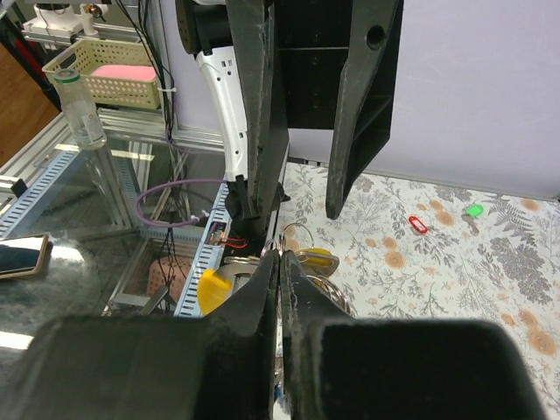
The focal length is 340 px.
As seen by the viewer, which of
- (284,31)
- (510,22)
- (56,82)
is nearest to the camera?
(284,31)

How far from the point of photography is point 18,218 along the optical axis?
0.631 m

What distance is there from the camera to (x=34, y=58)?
1510 mm

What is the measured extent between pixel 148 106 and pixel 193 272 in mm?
534

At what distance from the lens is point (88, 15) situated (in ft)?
3.747

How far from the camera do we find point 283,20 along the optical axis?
17.1 cm

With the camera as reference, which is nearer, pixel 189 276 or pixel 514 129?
pixel 189 276

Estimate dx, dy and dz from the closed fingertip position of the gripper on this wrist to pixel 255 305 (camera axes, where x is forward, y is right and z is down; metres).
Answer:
(-0.064, -0.006, 0.004)

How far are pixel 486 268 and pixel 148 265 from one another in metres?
0.629

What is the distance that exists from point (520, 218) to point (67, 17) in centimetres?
147.5

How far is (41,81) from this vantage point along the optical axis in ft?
5.207

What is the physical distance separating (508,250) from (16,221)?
3.140 ft

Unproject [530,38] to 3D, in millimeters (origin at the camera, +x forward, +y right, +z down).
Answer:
(631, 461, -326)

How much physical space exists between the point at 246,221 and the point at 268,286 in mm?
504

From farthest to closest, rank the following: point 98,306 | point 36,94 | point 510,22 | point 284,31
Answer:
point 36,94 → point 510,22 → point 98,306 → point 284,31

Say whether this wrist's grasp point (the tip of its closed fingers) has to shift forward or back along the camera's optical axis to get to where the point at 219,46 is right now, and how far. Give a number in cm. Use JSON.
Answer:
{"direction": "forward", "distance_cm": 34.1}

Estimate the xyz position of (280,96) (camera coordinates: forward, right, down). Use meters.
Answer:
(0.179, -0.001, -0.061)

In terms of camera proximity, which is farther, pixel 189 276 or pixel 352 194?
pixel 352 194

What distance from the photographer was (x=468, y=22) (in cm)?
62.5

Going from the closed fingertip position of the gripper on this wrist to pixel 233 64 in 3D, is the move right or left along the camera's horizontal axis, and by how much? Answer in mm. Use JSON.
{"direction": "left", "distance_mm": 72}

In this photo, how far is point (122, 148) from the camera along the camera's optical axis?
804mm

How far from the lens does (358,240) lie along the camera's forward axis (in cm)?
67.3

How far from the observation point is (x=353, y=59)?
0.148m

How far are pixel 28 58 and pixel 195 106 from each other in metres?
1.223

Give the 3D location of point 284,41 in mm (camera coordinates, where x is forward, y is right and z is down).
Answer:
(178, 1, -90)

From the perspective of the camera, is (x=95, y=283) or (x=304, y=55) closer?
(x=304, y=55)

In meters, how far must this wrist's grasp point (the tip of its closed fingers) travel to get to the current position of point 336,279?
0.476
